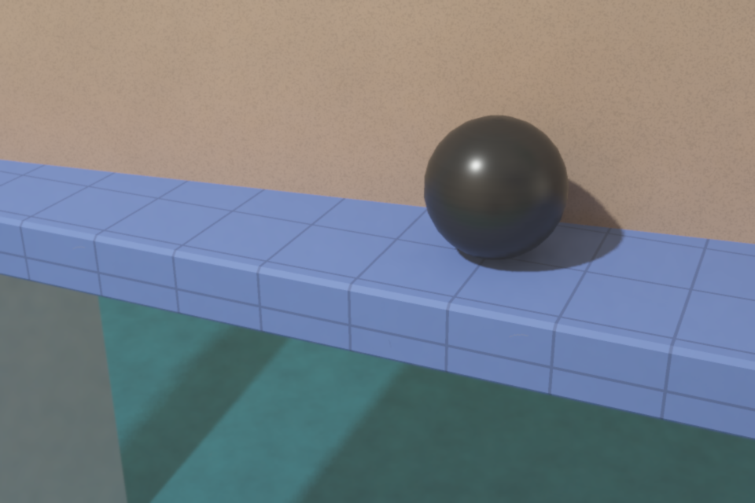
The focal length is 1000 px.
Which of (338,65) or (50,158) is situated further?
(50,158)

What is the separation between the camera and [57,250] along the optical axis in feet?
1.440

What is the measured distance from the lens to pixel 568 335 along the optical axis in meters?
0.353

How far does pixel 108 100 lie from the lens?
1.582 feet

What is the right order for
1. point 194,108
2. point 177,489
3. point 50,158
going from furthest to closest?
1. point 177,489
2. point 50,158
3. point 194,108

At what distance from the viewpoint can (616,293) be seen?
1.232 feet

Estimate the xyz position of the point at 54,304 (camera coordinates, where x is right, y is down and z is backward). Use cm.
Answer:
(-36.6, 6.0, -114.0)

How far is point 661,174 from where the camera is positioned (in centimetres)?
41.5

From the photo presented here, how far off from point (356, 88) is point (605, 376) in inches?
6.69

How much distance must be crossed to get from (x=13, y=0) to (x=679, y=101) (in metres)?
0.308

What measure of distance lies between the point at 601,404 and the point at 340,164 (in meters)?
0.168

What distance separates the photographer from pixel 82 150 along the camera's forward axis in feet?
1.636

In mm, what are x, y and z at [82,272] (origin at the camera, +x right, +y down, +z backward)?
(-129, 9, -438)

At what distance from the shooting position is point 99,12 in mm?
464

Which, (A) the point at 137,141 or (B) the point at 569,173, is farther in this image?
(A) the point at 137,141

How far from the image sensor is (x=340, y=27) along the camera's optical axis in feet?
1.414

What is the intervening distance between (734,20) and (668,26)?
0.95 inches

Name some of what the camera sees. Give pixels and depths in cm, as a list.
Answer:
- ball (495, 187): 36.8 cm
